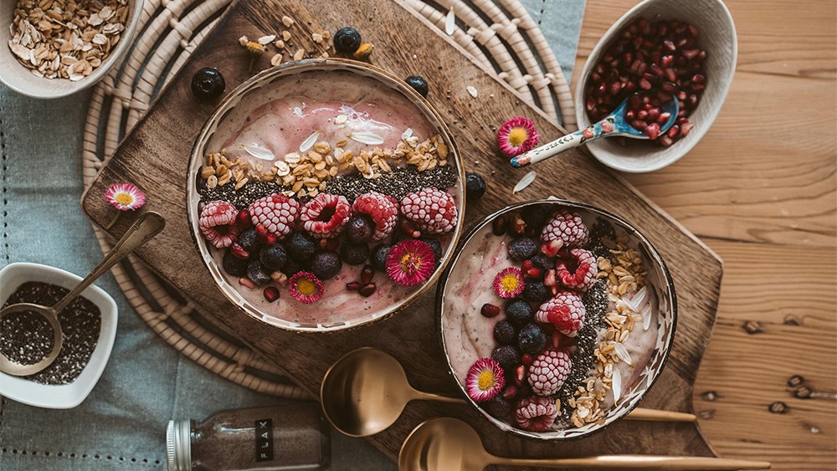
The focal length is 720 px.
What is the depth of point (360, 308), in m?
0.348
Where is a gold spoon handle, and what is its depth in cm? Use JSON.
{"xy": [118, 253], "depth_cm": 35.8}
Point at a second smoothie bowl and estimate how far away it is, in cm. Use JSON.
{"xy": [325, 195], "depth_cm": 33.3}
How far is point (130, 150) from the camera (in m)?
0.366
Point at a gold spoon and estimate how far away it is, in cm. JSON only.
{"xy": [390, 391], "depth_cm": 37.7}
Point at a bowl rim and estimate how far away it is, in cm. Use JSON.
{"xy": [312, 68], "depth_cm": 34.0}
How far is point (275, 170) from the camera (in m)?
0.341
